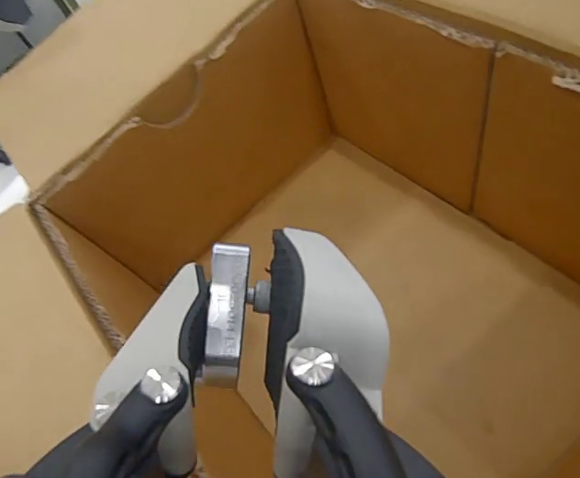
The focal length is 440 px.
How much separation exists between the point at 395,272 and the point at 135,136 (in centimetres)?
21.2

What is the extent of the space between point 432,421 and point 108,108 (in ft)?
0.961

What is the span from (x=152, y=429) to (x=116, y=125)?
9.52 inches

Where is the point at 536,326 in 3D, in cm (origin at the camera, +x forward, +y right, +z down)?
(29.5, 16.1, 5.8)

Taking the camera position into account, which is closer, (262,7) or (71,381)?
(71,381)

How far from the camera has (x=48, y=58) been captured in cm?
31.8

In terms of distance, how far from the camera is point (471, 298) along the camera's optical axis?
0.317 m

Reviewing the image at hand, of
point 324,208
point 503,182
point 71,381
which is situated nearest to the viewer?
point 71,381

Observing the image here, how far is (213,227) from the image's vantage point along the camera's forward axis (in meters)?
0.376

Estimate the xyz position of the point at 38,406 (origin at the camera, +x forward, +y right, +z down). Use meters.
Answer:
(0.175, -0.110, 0.073)

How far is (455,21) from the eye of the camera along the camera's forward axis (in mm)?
233

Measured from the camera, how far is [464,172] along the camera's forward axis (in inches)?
12.11

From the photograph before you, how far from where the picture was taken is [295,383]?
0.083 meters

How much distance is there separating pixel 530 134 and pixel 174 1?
24.6 cm

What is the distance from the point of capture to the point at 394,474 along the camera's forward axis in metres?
0.068

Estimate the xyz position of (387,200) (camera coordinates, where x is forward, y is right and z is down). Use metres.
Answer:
(0.374, 0.078, -0.030)

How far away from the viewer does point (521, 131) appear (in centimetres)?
24.2

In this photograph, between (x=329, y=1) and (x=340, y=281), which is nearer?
(x=340, y=281)

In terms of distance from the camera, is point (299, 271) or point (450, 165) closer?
point (299, 271)

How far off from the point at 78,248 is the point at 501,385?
0.280m

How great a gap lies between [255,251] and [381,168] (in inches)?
5.12

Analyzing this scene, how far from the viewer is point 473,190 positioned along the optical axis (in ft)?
1.032

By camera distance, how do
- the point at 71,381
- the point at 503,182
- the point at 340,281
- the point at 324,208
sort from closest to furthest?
the point at 340,281
the point at 71,381
the point at 503,182
the point at 324,208
